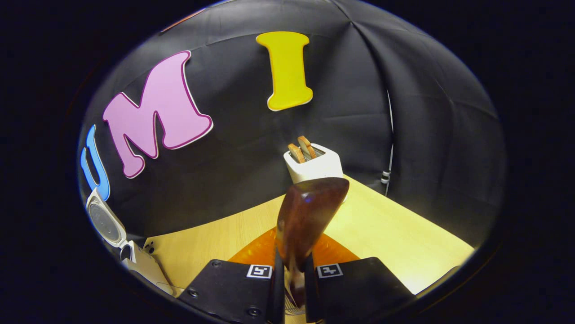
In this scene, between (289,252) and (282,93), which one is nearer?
(289,252)

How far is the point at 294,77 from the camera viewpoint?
355 millimetres

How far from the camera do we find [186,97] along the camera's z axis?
0.25 meters

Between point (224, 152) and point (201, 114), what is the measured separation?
0.14 metres

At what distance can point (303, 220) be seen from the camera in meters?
0.07

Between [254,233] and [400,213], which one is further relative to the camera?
[254,233]

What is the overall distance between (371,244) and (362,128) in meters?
0.44

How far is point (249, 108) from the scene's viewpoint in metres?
0.35

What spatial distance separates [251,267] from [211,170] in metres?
0.39

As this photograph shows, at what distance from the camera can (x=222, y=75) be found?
0.27m

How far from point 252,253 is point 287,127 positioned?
41.9 cm

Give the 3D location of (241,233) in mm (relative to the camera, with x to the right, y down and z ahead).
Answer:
(-148, 242, 397)

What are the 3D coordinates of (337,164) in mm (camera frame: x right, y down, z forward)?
(120, -4, 340)

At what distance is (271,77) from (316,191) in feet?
1.30

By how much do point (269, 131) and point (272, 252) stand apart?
1.268 feet

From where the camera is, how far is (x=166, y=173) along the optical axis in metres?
0.31

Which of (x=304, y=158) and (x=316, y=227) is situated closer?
(x=316, y=227)

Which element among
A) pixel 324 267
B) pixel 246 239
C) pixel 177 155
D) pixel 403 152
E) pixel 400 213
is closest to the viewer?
pixel 324 267

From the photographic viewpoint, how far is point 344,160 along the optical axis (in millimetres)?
549

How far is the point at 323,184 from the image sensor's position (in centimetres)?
7.2

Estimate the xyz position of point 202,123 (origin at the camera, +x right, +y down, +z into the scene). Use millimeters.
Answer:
(-214, -122, 303)

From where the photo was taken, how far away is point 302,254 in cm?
7.3

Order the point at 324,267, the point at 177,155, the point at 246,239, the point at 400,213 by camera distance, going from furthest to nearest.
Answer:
the point at 246,239 → the point at 177,155 → the point at 400,213 → the point at 324,267
